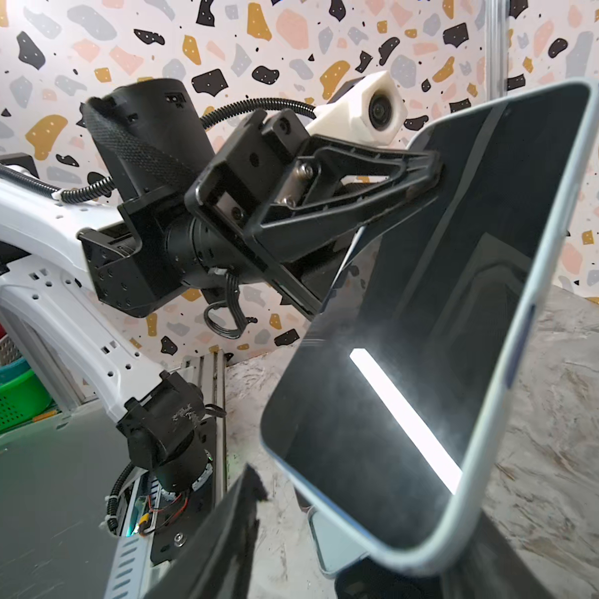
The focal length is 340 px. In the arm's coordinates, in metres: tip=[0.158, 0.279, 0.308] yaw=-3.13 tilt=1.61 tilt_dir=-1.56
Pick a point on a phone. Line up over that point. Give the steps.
Phone: at (386, 415)
Spot straight below the gripper: (344, 488)
Gap right in the picture ≈ 0.014 m
Gap up in the picture ≈ 0.003 m
Picture right, in the arm's axes = (cos(yaw), sin(yaw)) = (cos(-3.13), sin(-3.13)) = (-1.000, -0.012)
Picture up, in the arm's axes = (-sin(yaw), cos(yaw)) = (0.012, -1.000)
Move = gap right × picture right + gap up × picture up = 0.014 × (-1.000, -0.012) + 0.003 × (0.012, -1.000) = (-0.014, -0.003) m
Goal = tip + move = (0.158, 0.279) + (-0.014, -0.003) = (0.144, 0.276) m
Length of the move = √((-0.014)² + (-0.003)²) = 0.014 m
Lined up before moving (within 0.02 m)? 0.014 < 0.02, so yes
